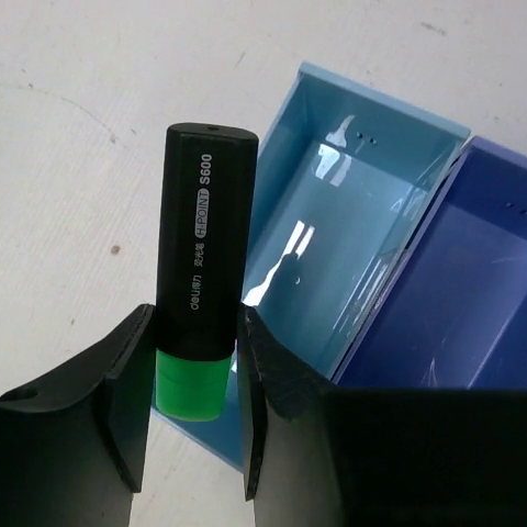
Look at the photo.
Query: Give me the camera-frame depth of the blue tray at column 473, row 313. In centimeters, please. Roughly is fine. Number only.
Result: 23
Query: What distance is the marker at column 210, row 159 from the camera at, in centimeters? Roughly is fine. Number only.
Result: 12
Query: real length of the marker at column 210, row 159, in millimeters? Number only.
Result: 98
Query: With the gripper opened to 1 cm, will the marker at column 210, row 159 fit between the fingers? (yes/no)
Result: no
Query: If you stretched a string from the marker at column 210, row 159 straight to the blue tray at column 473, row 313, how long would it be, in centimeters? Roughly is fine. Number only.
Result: 18
